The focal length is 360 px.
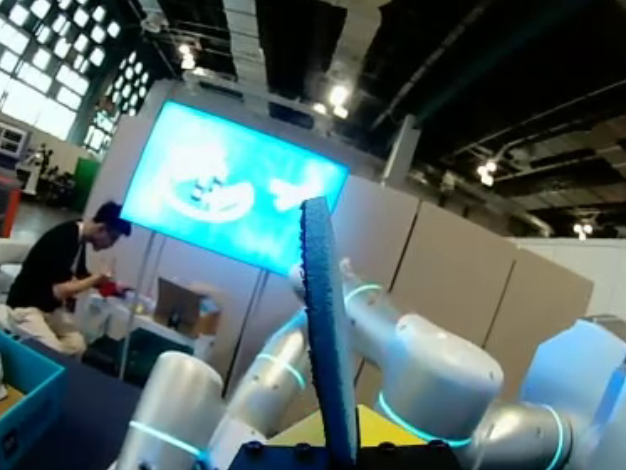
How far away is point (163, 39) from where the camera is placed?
22.388ft

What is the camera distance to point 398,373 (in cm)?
36.0

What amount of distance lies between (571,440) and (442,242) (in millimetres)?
1903

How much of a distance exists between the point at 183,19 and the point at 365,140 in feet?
15.939

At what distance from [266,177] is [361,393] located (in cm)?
148.1

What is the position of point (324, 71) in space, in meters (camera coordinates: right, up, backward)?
(0.171, 3.275, -6.561)

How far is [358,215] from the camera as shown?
2153mm

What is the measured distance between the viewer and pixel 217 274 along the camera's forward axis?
212.5 centimetres

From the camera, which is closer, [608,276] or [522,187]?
[608,276]

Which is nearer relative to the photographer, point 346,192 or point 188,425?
point 188,425

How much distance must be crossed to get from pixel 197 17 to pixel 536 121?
669.1 centimetres

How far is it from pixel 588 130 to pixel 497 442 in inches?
239.10

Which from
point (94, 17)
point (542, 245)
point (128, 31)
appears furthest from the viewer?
point (128, 31)

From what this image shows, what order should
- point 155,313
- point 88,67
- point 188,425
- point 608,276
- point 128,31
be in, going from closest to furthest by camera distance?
point 188,425
point 155,313
point 608,276
point 88,67
point 128,31

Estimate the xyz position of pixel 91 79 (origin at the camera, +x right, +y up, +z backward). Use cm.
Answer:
(-486.3, 347.4, -610.3)

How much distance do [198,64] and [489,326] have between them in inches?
322.16

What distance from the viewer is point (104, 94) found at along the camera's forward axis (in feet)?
21.713

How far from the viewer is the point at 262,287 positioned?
2.119 metres

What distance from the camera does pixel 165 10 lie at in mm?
5855

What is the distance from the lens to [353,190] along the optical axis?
2158 millimetres

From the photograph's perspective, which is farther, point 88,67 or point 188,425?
point 88,67

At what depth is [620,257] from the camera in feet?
6.780

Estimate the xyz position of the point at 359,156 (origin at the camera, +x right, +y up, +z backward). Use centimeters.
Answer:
(102.7, 176.1, -779.4)
